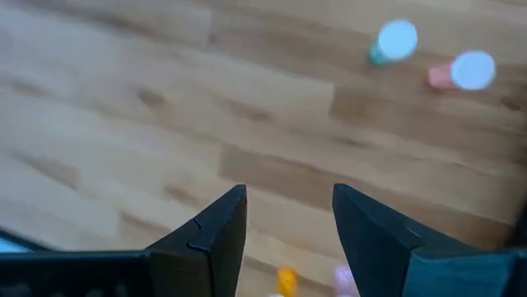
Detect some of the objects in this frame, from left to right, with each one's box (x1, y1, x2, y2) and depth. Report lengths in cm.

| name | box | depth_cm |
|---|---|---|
| teal bottle with white cap | [369, 19, 418, 65] | 19.7 |
| pink bottle with white cap | [427, 50, 496, 91] | 19.2 |

